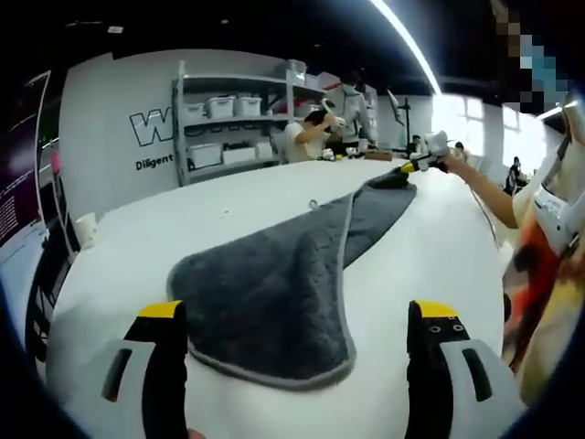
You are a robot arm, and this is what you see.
Q: From where this photo was taken, how far away is the surface at (x=426, y=240)?
A) 1324 millimeters B) 297 millimeters C) 628 millimeters
A: B)
Q: Which is closer to the camera if you compare the surface at (x=152, y=245) and the surface at (x=372, y=335)?
A) the surface at (x=152, y=245) B) the surface at (x=372, y=335)
A: B)
Q: Tell me how far it is between the surface at (x=152, y=245) and the surface at (x=143, y=312).
A) 1251 millimeters B) 643 millimeters C) 170 millimeters D) 331 millimeters
A: D)
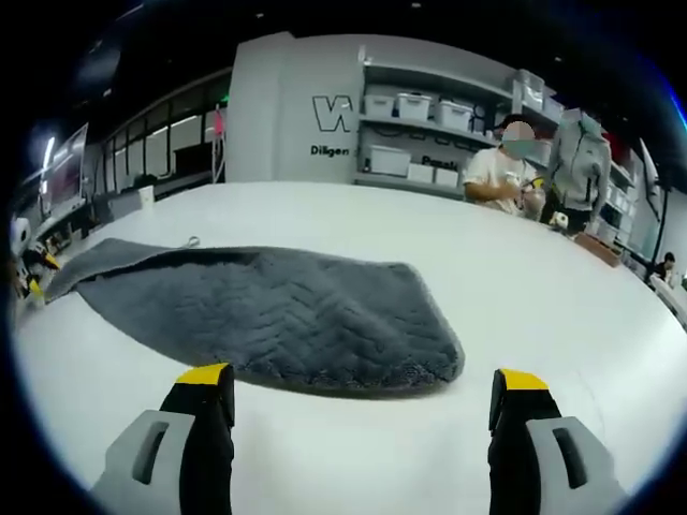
Q: From where this photo was taken, how far away is the surface at (x=325, y=357)?
A) 255 millimeters B) 39 millimeters C) 73 millimeters D) 136 millimeters
A: D)
Q: Which is closer to the camera if you compare the surface at (x=400, y=109) and the surface at (x=220, y=167)?
A) the surface at (x=220, y=167) B) the surface at (x=400, y=109)
A: B)
Q: Tell me how far it is between the surface at (x=220, y=167) and the surface at (x=400, y=109).
A) 4331 millimeters B) 1063 millimeters C) 2146 millimeters
A: C)
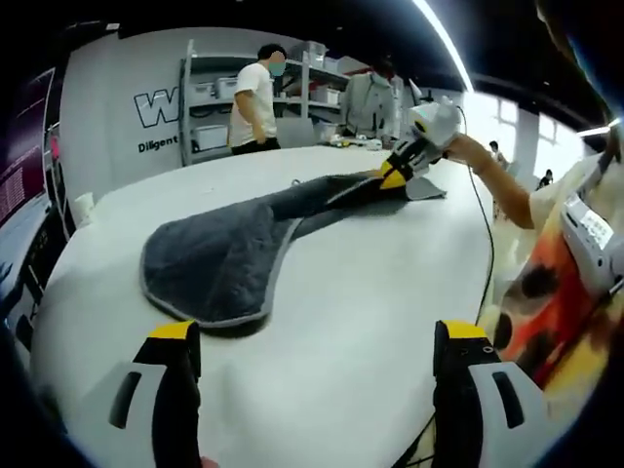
Q: From where this photo was taken, how far away is the surface at (x=400, y=358)?
A) 402 millimeters B) 699 millimeters C) 133 millimeters D) 231 millimeters
A: C)
Q: Which is closer to the camera if you compare the surface at (x=263, y=324) and the surface at (x=372, y=258)?
A) the surface at (x=263, y=324) B) the surface at (x=372, y=258)
A: A)
Q: Tell me how far it is between the surface at (x=263, y=324) and the surface at (x=372, y=258).
A) 304 millimeters B) 215 millimeters C) 108 millimeters D) 153 millimeters
A: D)
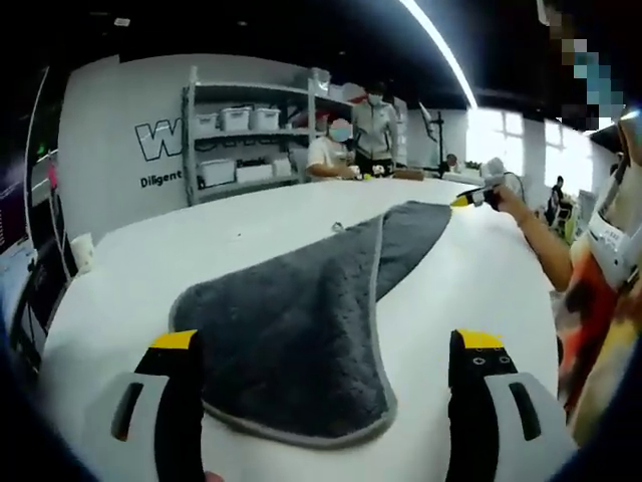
Q: From where this photo was taken, how far away is the surface at (x=299, y=159)?
A) 1467 millimeters B) 2138 millimeters
A: B)
Q: Which is closer to the camera if you compare the surface at (x=155, y=208) and the surface at (x=450, y=138)?
A) the surface at (x=155, y=208) B) the surface at (x=450, y=138)
A: A)
Q: Tell me how far it is between the surface at (x=497, y=153) and the surface at (x=467, y=192).
A) 9104 millimeters B) 5493 millimeters C) 15087 millimeters D) 25002 millimeters
A: B)
